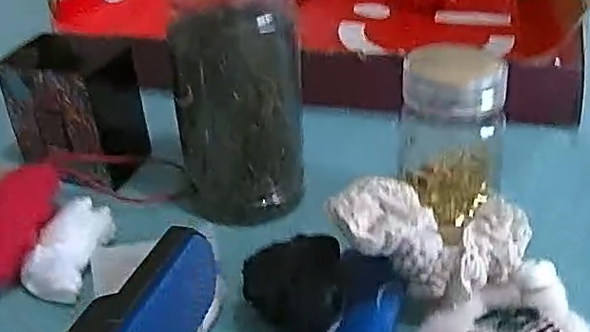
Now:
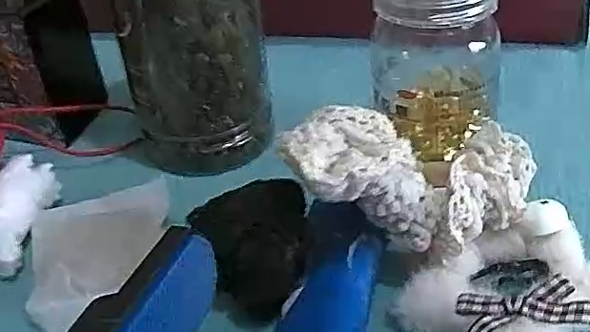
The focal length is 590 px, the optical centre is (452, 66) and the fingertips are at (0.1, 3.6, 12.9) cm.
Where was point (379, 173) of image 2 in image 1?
[410, 234]
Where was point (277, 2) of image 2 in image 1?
[311, 78]
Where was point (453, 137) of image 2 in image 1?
[463, 205]
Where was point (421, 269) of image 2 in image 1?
[435, 311]
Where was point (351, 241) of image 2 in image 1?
[379, 287]
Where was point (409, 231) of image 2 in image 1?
[428, 280]
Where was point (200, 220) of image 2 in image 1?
[253, 267]
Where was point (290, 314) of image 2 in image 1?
out of view
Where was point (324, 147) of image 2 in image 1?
[366, 212]
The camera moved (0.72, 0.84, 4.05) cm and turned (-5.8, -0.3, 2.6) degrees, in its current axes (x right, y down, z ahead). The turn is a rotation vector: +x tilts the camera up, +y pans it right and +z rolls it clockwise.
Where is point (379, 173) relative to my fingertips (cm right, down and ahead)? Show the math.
Match in image 1: (410, 234)
Lens distortion: small
Corrected for the turn = (410, 234) rotated by (5.8, 0.3, -2.6) degrees = (420, 173)
Parallax in x = 420 - 379 = 41 px
Pixels from centre = 420 - 452 = -32 px
Depth = (focal length · move right - pixels from centre · move ahead) / parallax = (590 · 0.72 - (-32) · 4.05) / 41 = (424.8 - (-129.6)) / 41 = 554.4 / 41 = 13.5 cm
Right of the camera = (x - centre x) · depth / focal length = (379 - 452) · 13.5 / 590 = -1.7 cm
Down from the camera = (y - centre y) · depth / focal length = (173 - 66) · 13.5 / 590 = 2.4 cm
From the fingertips = (right, down, depth) - fingertips = (-1.7, 2.4, 13.5) - (0.1, 3.6, 12.9) = (-1.8, -1.2, 0.6) cm
Between the fingers? maybe
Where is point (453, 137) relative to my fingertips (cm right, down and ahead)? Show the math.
Match in image 1: (463, 205)
Lens distortion: small
Corrected for the turn = (463, 205) rotated by (5.8, 0.3, -2.6) degrees = (471, 143)
Parallax in x = 471 - 453 = 18 px
Pixels from centre = 471 - 452 = 19 px
Depth = (focal length · move right - pixels from centre · move ahead) / parallax = (590 · 0.72 - 19 · 4.05) / 18 = (424.8 - 76.95) / 18 = 347.85 / 18 = 19.3 cm
Right of the camera = (x - centre x) · depth / focal length = (453 - 452) · 19.3 / 590 = 0.0 cm
Down from the camera = (y - centre y) · depth / focal length = (137 - 66) · 19.3 / 590 = 2.3 cm
From the fingertips = (right, down, depth) - fingertips = (0.0, 2.3, 19.3) - (0.1, 3.6, 12.9) = (-0.1, -1.3, 6.4) cm
Between the fingers? no
